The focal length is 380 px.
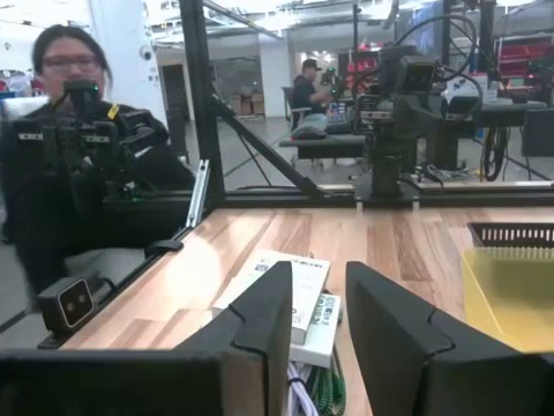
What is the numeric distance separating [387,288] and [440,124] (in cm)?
47.0

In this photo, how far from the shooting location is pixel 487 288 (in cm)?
40.3

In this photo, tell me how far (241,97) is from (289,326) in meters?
4.361

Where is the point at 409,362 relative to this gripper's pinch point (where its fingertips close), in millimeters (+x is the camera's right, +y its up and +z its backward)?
(10, -8, 44)

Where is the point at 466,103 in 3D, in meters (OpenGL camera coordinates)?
(0.284, 0.156, -0.553)

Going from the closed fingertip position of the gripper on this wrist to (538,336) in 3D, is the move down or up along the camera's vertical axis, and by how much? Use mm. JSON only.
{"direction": "down", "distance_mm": 105}

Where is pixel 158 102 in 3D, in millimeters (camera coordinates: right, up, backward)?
(-1341, 1199, -4280)

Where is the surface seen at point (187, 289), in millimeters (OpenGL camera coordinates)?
(-118, -108, -498)

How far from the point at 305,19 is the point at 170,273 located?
3959 mm

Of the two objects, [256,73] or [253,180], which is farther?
[256,73]

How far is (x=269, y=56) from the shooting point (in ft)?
13.525

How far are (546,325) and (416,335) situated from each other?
0.404 m

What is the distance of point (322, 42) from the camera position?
12.811 ft

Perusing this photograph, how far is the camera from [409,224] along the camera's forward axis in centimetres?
64.4

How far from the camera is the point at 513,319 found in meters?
0.382

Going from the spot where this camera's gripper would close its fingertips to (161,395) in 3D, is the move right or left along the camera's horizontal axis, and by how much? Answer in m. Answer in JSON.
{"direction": "left", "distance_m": 0.024}

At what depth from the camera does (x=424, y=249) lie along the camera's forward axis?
55.3 centimetres

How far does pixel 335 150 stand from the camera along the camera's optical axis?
1204 mm

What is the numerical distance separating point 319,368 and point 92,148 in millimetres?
632

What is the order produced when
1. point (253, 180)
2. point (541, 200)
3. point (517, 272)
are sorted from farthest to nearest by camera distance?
point (253, 180) → point (541, 200) → point (517, 272)

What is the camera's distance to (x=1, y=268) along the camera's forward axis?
101.67 inches

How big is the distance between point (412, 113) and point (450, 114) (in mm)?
79

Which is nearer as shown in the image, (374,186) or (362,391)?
(362,391)

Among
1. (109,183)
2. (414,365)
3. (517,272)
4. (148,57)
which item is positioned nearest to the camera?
(414,365)

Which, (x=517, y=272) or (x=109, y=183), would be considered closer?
(x=517, y=272)

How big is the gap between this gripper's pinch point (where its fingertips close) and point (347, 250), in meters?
0.474

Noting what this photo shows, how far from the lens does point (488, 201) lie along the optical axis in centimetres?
69.9
